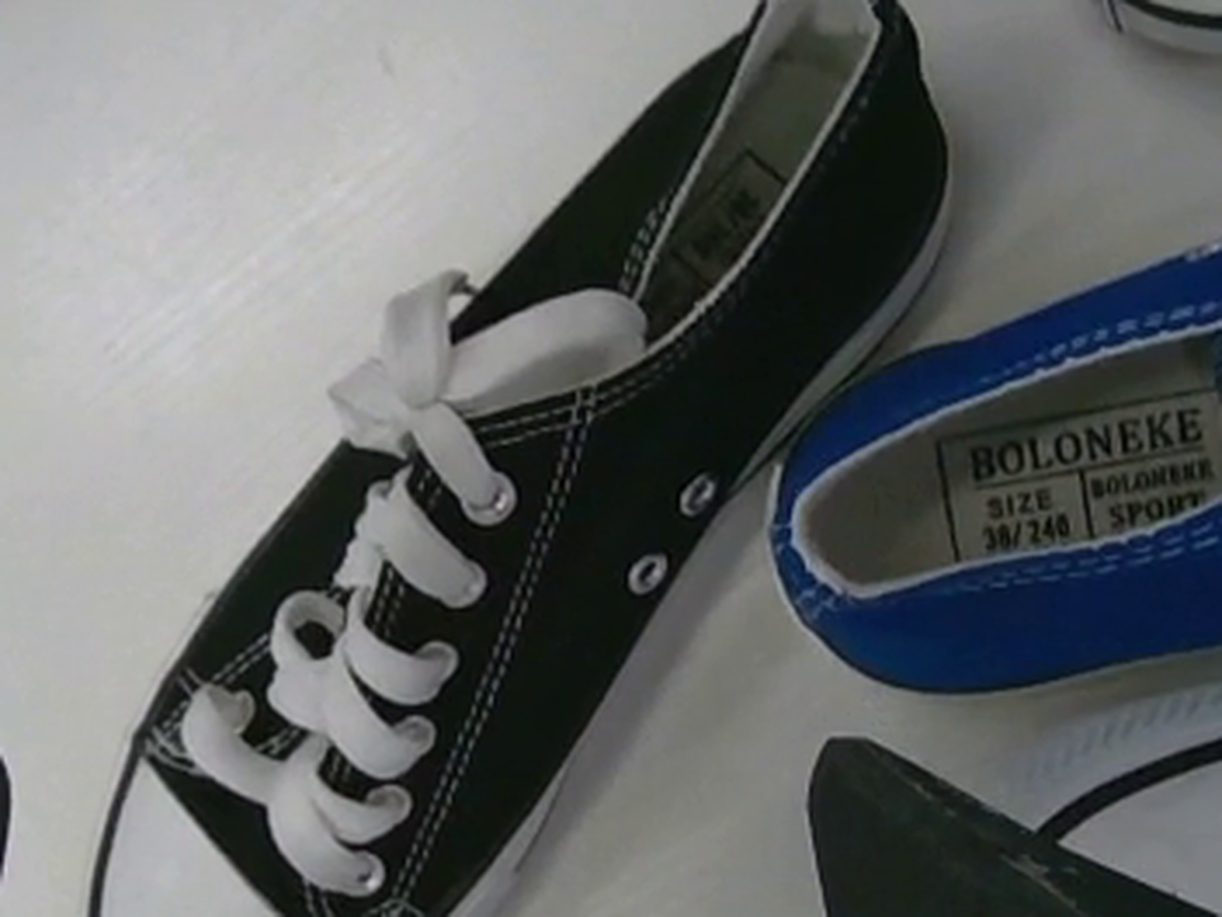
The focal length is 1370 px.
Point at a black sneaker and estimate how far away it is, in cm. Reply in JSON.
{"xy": [362, 724], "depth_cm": 24.0}
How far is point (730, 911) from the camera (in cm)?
28.7
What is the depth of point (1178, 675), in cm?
24.6
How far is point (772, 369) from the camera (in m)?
0.243
